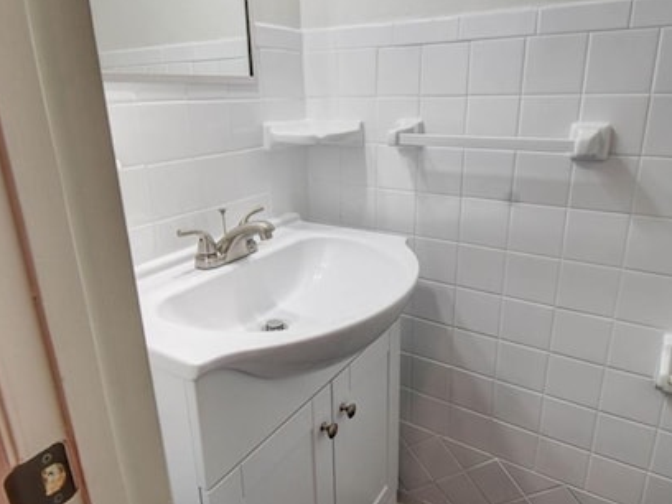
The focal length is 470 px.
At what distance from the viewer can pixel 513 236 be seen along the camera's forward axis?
1.09 meters

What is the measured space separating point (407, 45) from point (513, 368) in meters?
0.83

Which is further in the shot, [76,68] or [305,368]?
[305,368]

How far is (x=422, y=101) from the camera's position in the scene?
1.12 meters

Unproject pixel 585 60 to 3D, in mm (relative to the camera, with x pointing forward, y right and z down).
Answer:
(915, 496, -382)

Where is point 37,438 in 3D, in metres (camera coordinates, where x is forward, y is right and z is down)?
(0.36, -0.23, 0.14)

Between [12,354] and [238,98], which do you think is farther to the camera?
[238,98]

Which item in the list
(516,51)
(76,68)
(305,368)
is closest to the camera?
(76,68)

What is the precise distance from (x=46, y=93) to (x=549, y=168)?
3.14 ft

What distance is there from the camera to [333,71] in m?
1.23

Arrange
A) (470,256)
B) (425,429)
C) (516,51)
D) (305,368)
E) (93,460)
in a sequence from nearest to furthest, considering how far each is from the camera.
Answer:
(93,460) → (305,368) → (516,51) → (470,256) → (425,429)

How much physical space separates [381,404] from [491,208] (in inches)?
21.7

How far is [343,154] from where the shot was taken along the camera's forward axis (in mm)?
1285

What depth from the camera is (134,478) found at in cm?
44

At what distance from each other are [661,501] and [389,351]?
2.26 feet

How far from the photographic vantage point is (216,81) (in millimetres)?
1071

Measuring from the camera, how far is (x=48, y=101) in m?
0.32

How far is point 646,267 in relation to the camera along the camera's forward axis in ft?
3.15

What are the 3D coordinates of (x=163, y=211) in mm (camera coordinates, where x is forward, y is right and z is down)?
(1020, -373, -89)

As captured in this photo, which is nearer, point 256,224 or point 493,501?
point 256,224

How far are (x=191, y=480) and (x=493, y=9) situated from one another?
3.51ft

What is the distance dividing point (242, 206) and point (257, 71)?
340 mm

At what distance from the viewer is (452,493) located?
4.57ft
